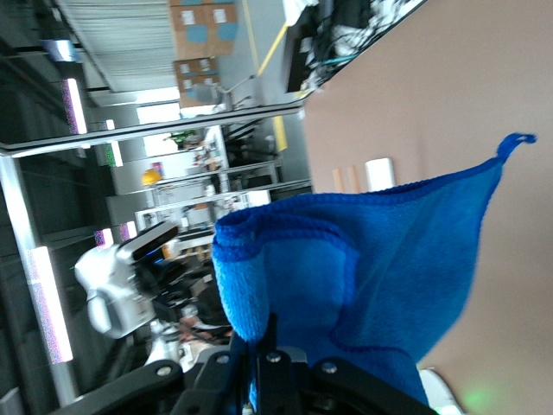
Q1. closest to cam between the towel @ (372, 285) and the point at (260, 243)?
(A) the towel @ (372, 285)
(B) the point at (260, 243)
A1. (B) the point at (260, 243)

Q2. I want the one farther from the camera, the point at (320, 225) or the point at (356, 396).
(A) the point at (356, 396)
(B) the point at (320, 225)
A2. (B) the point at (320, 225)

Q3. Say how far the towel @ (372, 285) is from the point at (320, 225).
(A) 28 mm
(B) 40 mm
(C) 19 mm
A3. (B) 40 mm

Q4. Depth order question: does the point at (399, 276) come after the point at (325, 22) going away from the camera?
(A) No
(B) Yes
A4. (A) No

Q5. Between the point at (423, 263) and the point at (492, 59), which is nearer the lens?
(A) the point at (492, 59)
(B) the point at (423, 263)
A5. (B) the point at (423, 263)

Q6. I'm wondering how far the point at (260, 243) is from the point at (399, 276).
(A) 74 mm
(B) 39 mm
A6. (A) 74 mm

